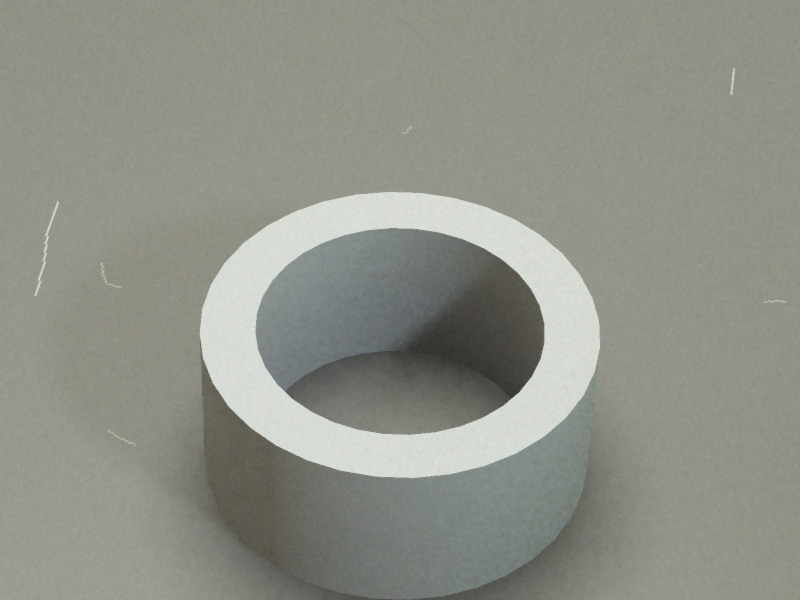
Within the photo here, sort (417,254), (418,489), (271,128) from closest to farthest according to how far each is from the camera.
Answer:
1. (418,489)
2. (417,254)
3. (271,128)

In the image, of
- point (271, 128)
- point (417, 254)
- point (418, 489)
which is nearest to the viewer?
point (418, 489)

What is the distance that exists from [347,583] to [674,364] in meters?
0.125

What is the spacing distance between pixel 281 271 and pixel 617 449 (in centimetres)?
10.6

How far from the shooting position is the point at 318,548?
0.716 meters

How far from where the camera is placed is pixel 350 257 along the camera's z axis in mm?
759

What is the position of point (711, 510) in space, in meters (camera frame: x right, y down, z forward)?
(0.084, 0.057, 0.748)

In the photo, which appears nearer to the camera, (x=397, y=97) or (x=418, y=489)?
(x=418, y=489)

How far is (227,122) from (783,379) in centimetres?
19.3

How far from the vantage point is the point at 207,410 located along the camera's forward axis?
0.728 meters

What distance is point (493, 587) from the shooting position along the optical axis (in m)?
0.728

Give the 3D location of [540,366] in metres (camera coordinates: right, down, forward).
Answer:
(0.036, 0.017, 0.718)

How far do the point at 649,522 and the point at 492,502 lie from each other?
5.9 centimetres

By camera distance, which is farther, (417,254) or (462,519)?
(417,254)

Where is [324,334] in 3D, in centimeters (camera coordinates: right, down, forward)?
(-2.1, 1.0, 77.5)

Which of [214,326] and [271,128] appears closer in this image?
[214,326]

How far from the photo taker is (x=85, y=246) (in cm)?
81.6

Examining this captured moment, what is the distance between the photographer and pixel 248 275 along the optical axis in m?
0.740

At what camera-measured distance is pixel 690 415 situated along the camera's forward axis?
77.3cm

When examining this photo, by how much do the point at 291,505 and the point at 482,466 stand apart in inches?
2.05

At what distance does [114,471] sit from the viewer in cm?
75.3

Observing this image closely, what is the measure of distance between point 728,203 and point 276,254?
0.526 ft

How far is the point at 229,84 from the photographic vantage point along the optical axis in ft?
2.850
